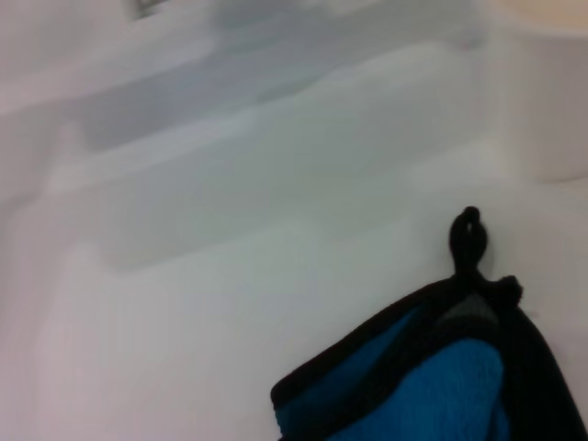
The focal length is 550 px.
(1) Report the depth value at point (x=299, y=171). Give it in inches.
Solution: Close to 11.2 inches.
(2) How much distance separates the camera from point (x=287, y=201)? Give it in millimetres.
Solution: 274 millimetres.
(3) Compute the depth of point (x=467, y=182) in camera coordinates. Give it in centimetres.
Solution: Depth: 25.6 centimetres.
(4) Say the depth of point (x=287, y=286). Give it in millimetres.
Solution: Around 245 millimetres.
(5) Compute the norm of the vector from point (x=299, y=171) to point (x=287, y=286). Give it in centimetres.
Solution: Around 6.7 centimetres, point to point.
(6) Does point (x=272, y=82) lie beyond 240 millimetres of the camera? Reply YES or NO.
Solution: YES
